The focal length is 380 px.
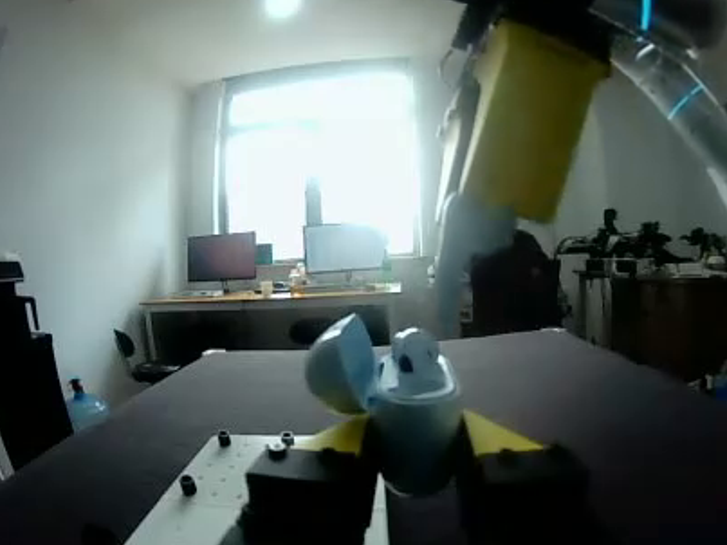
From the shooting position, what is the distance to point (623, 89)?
221.8 centimetres

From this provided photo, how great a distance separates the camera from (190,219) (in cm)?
296.8

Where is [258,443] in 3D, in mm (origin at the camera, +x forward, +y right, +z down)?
(303, -96, 149)

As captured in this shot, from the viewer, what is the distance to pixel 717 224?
79.39 inches

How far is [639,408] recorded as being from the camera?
275 millimetres

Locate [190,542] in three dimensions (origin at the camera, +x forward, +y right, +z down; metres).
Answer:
(0.164, -0.108, 0.155)

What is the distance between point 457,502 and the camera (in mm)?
207

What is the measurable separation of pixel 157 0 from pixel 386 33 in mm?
1641

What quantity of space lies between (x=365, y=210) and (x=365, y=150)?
468 mm

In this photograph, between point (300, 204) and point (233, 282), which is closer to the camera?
point (233, 282)

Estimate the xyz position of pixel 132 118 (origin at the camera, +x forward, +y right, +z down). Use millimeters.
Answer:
(2145, -1655, -1053)

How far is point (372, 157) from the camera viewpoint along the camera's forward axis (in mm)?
2832

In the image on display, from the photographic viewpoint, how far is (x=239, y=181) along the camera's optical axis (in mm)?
2957

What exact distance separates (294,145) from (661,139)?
2.954 metres

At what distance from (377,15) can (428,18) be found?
13.96 inches

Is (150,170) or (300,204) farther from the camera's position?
(300,204)

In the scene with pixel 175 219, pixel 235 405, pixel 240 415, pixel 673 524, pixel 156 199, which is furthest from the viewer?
pixel 175 219

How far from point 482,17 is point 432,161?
2772 millimetres

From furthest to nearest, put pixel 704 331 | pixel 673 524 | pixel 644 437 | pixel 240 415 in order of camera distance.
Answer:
pixel 704 331
pixel 240 415
pixel 644 437
pixel 673 524

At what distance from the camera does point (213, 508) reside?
203 mm

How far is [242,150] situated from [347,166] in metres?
0.918

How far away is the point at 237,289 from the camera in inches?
105.34

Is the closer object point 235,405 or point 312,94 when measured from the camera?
point 235,405
